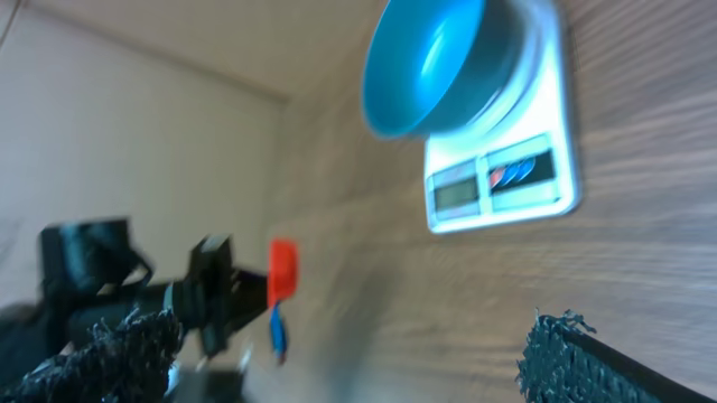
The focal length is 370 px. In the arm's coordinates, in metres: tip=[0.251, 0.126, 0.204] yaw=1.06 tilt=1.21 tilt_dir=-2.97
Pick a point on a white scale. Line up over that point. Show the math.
White scale: at (501, 169)
Where the gripper would land: (695, 343)
Gap right in the image ≈ -0.088 m
Gap up in the image ≈ 0.138 m
Image right, in the arm's axes = (cos(yaw), sin(yaw)) = (cos(1.06), sin(1.06)) = (0.489, 0.872)
Image up, in the arm's axes = (-sin(yaw), cos(yaw)) = (-0.872, 0.489)
Move = gap right × image right + gap up × image up = -0.088 × (0.489, 0.872) + 0.138 × (-0.872, 0.489) = (-0.163, -0.009) m
New position = tip + move = (0.251, 0.126) + (-0.163, -0.009) = (0.088, 0.117) m
Length of the move = √((-0.163)² + (-0.009)²) = 0.163 m
Lined up before the move (within 0.02 m)? 0.163 ≥ 0.02, so no
